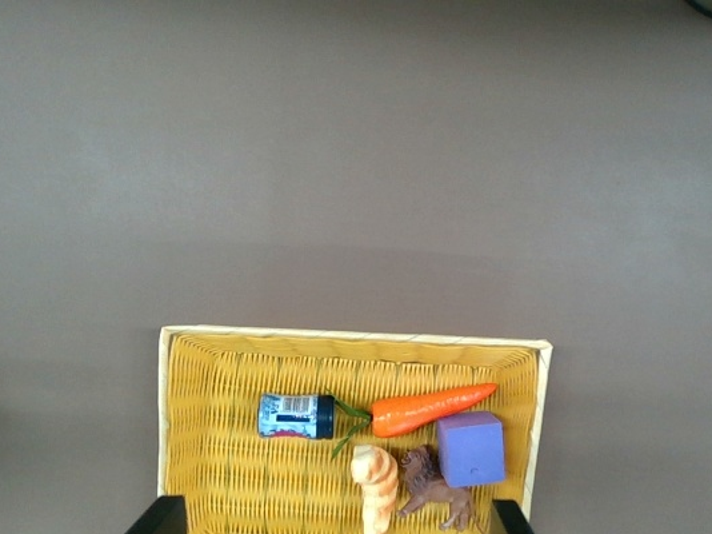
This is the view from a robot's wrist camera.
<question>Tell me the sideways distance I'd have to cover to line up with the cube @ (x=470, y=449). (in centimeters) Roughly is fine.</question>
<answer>right by 11 centimetres</answer>
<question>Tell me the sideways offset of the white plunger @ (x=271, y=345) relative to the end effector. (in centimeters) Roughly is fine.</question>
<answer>no white plunger in view</answer>
